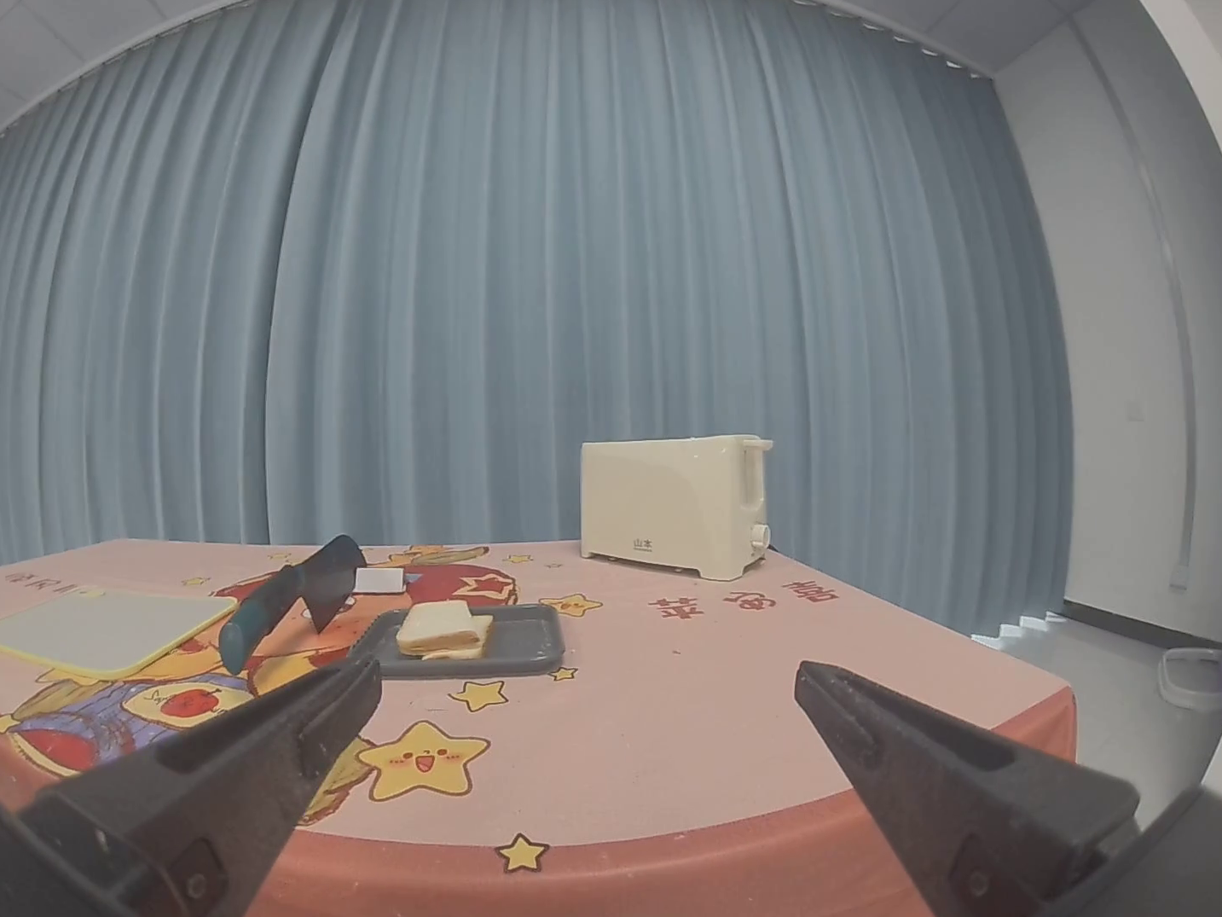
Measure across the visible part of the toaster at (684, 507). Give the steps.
True size ≈ 23.5 cm
Edges: (581, 507), (767, 507)
Apparent size = 767 - 581 = 186 px
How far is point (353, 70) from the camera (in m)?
1.10
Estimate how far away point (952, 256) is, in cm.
124.4
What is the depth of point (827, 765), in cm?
17.3
